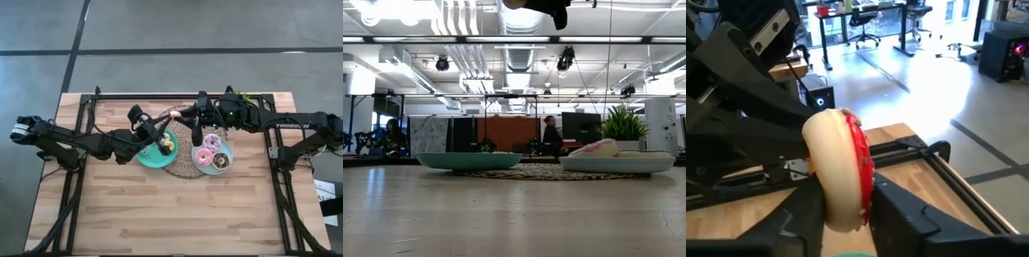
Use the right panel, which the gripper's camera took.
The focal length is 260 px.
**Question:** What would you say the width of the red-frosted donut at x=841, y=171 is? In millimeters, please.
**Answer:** 21 millimeters wide.

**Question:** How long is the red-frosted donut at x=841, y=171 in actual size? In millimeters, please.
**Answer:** My estimate is 46 millimeters.

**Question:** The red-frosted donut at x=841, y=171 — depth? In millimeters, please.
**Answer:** It's about 90 millimeters away.

